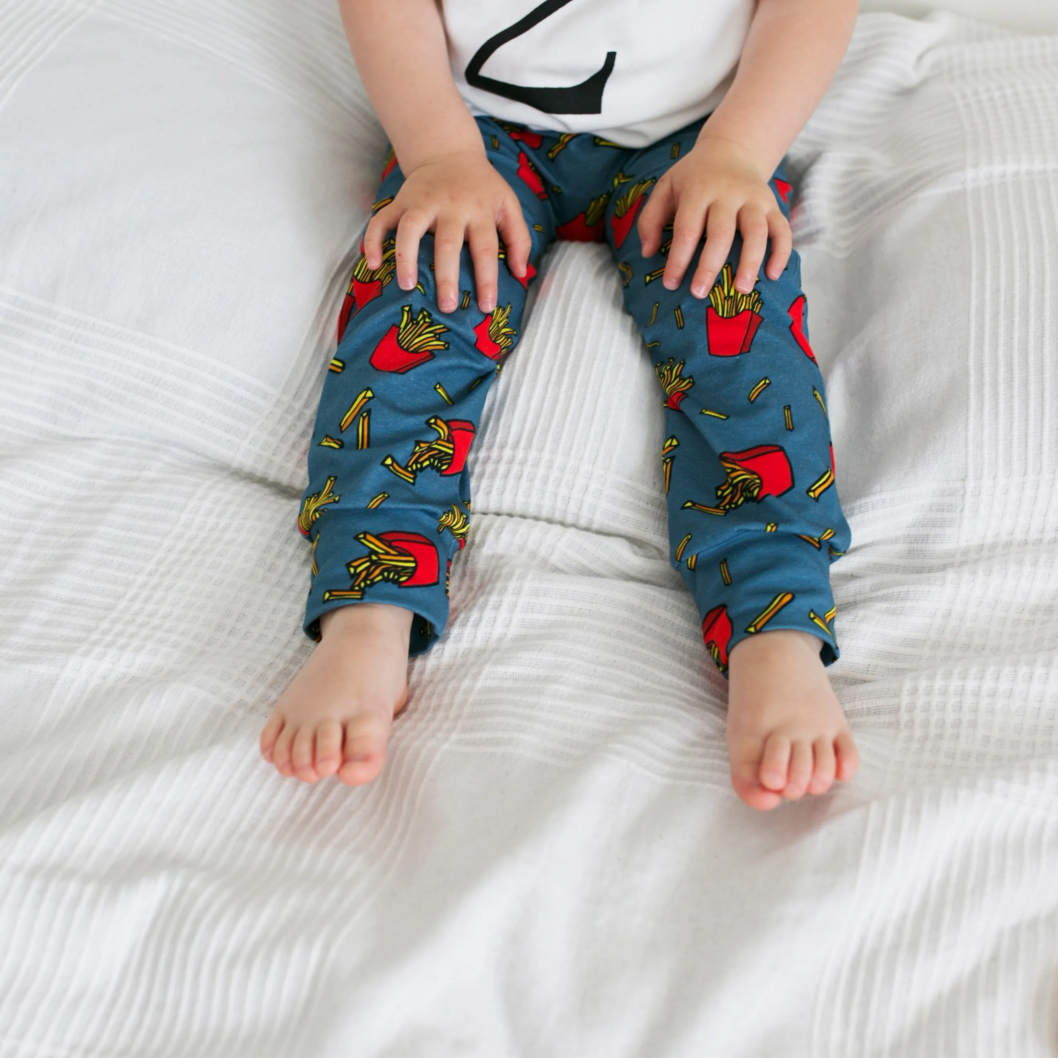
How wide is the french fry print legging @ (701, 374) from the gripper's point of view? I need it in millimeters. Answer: Roughly 250mm
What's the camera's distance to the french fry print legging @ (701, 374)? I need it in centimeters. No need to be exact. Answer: Roughly 77cm
